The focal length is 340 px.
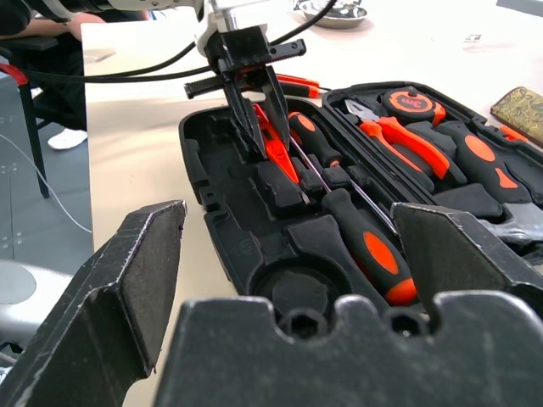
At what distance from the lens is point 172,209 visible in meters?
0.093

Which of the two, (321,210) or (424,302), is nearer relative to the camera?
(424,302)

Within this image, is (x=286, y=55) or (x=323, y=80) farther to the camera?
(x=323, y=80)

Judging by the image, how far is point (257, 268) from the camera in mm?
195

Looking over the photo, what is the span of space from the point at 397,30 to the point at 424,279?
678 millimetres

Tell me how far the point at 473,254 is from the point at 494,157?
0.856ft

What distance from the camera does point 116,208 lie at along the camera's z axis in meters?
0.257

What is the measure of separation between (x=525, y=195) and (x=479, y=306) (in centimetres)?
25.6

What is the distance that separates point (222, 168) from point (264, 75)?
0.088 m

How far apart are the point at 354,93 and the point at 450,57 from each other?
291 millimetres

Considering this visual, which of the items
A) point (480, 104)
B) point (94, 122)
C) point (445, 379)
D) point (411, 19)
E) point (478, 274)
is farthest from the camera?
point (411, 19)

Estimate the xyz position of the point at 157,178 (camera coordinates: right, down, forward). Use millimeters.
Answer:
(-96, -18, 284)

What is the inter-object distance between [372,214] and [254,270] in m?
0.102

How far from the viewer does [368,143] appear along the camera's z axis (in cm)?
28.6

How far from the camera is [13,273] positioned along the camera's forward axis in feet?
1.108

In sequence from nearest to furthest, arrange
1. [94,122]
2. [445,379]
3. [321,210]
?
[445,379] < [321,210] < [94,122]

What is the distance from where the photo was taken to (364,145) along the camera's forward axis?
0.941ft

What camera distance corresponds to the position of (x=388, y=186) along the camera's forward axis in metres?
0.253

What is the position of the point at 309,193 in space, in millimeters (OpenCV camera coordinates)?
(29, -4, 250)

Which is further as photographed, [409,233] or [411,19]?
[411,19]

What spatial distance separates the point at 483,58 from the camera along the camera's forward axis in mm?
548

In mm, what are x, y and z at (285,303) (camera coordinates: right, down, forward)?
(8, 57, 184)

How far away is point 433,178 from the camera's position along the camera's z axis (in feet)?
0.908
